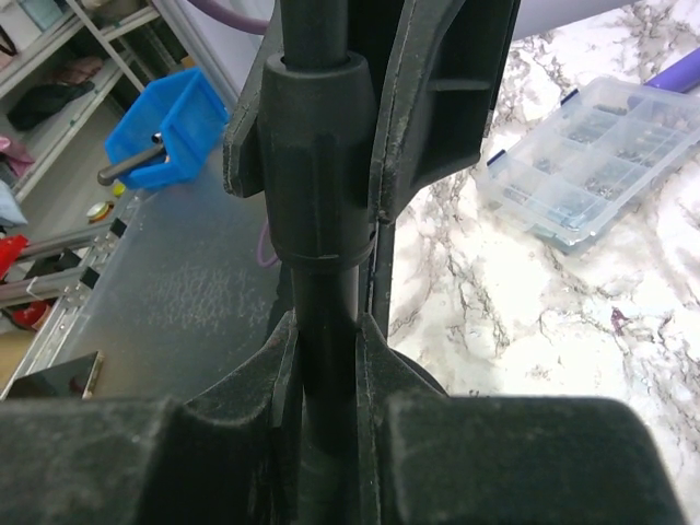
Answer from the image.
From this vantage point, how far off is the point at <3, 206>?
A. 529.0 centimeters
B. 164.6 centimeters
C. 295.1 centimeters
B.
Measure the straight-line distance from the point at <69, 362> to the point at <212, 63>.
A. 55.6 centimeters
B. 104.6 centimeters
A.
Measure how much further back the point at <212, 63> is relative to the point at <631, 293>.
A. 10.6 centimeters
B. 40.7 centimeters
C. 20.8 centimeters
B.
